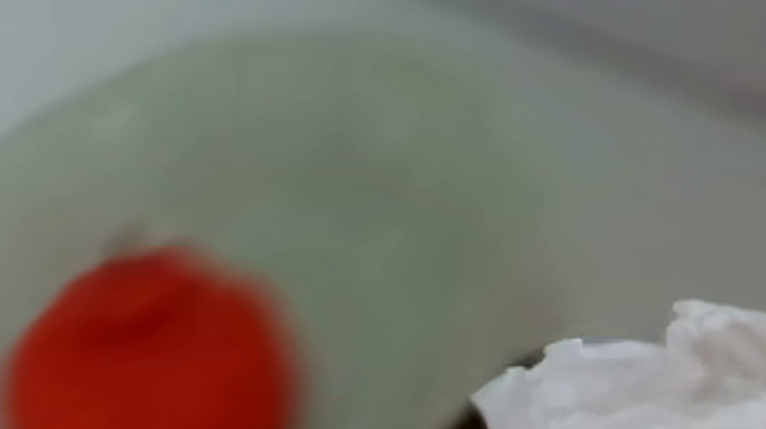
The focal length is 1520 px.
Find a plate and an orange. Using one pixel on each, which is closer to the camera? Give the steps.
Plate: pixel (372, 156), depth ≈ 54.6 cm
Orange: pixel (144, 387), depth ≈ 44.0 cm
Depths: 44.0 < 54.6
Closer: orange
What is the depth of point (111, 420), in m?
0.437
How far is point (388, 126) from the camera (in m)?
0.543
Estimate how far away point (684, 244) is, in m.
0.512
